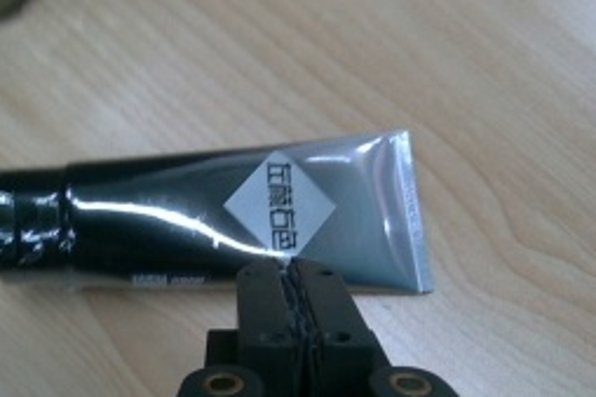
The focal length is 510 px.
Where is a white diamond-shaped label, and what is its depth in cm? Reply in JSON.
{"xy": [278, 205], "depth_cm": 16.7}
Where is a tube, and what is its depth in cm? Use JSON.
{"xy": [163, 219], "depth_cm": 15.9}
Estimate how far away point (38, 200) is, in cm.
15.2
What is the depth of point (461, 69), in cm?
20.6
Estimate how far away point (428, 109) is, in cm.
20.1
